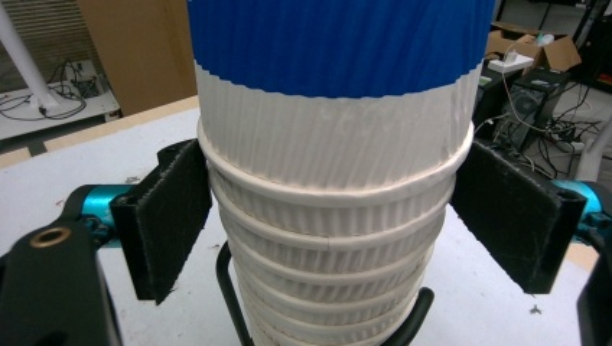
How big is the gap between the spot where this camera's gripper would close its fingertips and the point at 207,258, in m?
0.226

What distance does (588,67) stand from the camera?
2.093 metres

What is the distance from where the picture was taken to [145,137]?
1.543 feet

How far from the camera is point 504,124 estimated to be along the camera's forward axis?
142.6 centimetres

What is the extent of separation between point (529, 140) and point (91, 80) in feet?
7.807

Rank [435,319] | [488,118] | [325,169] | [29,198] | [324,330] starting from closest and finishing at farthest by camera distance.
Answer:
1. [325,169]
2. [324,330]
3. [435,319]
4. [29,198]
5. [488,118]

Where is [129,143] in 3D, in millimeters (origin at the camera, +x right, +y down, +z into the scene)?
(-259, -43, 459)

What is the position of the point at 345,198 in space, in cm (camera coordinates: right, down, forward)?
(0.7, 0.5, 5.8)

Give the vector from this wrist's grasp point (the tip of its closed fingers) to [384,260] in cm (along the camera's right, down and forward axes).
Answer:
(1.0, 1.4, -3.9)

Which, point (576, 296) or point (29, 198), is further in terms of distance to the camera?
point (29, 198)

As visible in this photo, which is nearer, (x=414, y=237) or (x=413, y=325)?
(x=414, y=237)

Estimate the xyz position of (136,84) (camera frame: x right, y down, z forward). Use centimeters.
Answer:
(-91.0, -47.5, 167.6)

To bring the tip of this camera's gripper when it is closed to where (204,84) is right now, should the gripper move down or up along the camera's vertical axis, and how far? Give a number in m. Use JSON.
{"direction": "up", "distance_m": 0.024}

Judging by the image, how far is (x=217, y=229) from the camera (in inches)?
12.87

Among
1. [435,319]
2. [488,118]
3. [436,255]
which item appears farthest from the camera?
[488,118]

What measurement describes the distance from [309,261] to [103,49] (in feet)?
6.174

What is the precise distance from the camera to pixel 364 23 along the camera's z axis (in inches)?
1.75

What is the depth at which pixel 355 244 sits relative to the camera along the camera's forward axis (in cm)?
6.6

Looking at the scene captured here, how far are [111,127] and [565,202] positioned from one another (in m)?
0.596

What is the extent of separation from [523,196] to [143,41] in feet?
6.106

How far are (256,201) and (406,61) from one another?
0.039 metres

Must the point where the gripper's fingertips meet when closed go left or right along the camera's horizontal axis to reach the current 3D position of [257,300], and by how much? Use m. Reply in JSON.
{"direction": "left", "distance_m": 0.024}

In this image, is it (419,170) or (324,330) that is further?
(324,330)

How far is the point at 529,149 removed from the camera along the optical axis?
154.0 centimetres

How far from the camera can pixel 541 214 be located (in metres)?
0.069

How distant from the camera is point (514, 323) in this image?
0.806 feet

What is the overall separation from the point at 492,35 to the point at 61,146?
2534 mm
